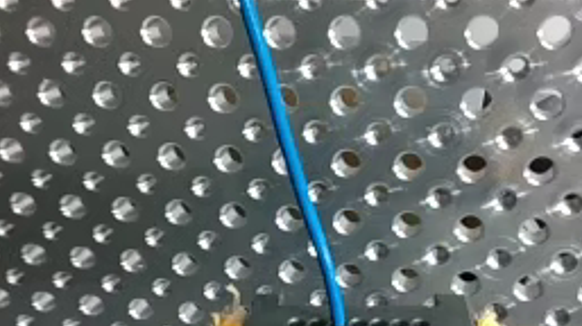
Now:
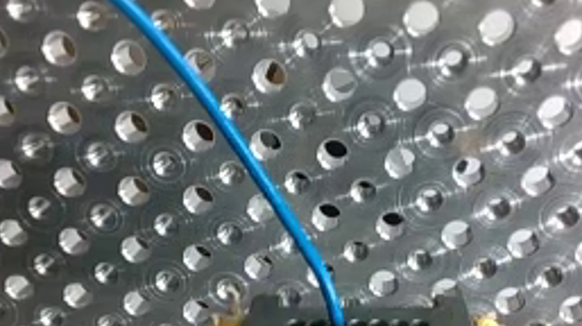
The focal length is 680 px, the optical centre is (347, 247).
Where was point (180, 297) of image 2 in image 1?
out of view
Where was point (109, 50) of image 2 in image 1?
out of view
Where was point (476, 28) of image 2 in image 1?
out of view
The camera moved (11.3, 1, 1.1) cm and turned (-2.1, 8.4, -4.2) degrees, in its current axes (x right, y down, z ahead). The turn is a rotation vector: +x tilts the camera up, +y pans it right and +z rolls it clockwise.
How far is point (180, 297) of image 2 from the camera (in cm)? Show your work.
In image 1: out of view, so can't triangulate
Depth by eye ≈ 22.6 cm
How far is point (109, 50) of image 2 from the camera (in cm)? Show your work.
In image 1: out of view, so can't triangulate
Depth by eye ≈ 19.3 cm
